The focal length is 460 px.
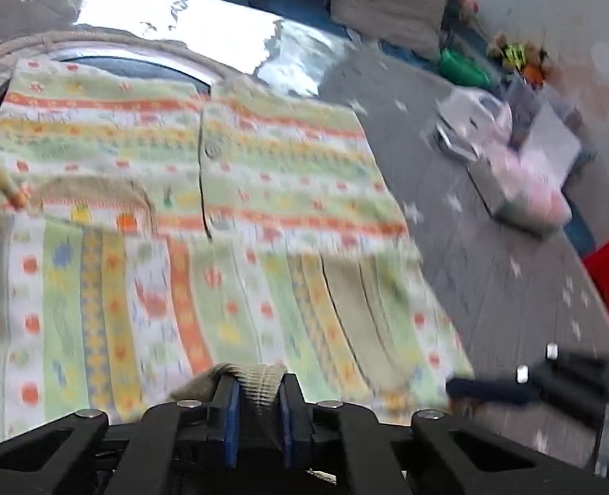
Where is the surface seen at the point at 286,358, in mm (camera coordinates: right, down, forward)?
(-9, 58, 238)

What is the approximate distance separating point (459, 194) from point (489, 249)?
74 mm

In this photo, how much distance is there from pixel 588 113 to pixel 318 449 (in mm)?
2236

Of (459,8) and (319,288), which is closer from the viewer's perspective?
(319,288)

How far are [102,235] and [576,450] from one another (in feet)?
1.391

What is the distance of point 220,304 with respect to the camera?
0.236 meters

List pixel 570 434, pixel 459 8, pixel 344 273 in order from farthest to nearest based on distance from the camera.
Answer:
pixel 459 8
pixel 570 434
pixel 344 273

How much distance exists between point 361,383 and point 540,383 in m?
0.109

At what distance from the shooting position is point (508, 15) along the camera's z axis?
7.071 feet

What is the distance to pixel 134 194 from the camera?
0.268 metres

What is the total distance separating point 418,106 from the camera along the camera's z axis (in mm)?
595

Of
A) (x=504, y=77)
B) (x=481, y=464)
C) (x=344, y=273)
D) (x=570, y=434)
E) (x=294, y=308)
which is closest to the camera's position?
(x=481, y=464)

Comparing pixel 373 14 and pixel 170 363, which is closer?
pixel 170 363

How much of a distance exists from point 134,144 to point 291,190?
118mm

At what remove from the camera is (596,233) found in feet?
5.657

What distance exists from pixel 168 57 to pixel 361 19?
70.60 inches

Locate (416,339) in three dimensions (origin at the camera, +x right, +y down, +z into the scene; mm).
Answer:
(77, 62, 303)

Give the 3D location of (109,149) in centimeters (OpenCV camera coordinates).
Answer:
(-12.7, -6.6, 28.0)

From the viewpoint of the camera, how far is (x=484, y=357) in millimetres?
342

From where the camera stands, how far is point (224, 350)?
0.220 meters

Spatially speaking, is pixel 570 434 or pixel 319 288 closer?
pixel 319 288

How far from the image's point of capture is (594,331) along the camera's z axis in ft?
1.599

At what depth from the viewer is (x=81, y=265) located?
0.217 meters
